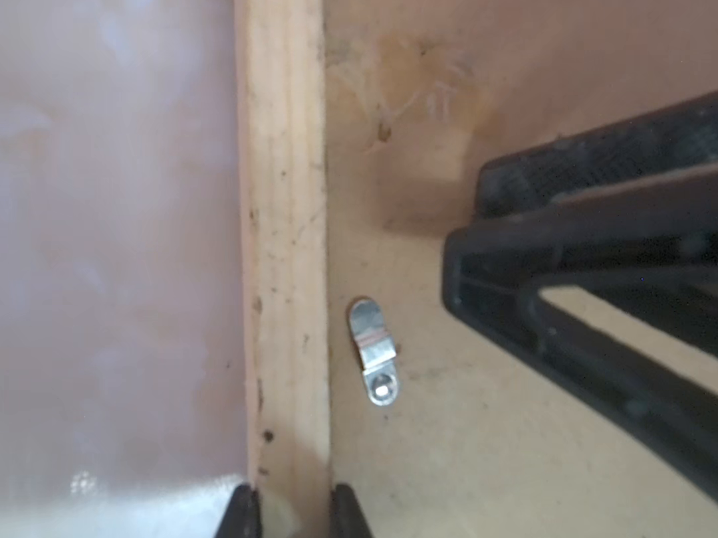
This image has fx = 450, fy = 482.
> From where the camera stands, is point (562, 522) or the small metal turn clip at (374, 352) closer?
the small metal turn clip at (374, 352)
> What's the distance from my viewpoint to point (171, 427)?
10.8 cm
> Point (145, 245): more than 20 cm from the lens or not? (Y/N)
N
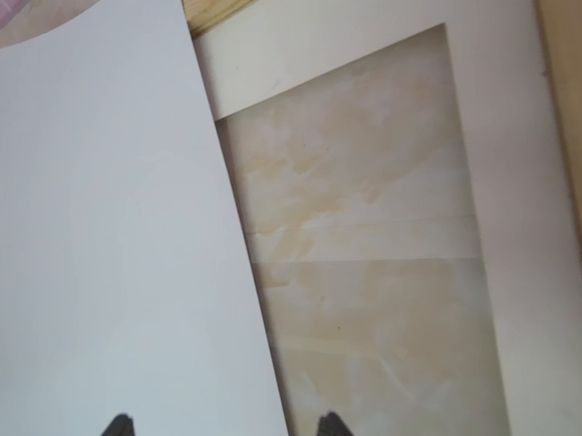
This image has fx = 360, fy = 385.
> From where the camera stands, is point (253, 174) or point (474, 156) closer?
point (474, 156)
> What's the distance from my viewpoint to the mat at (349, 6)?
17.9 cm
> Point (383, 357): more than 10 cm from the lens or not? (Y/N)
Y
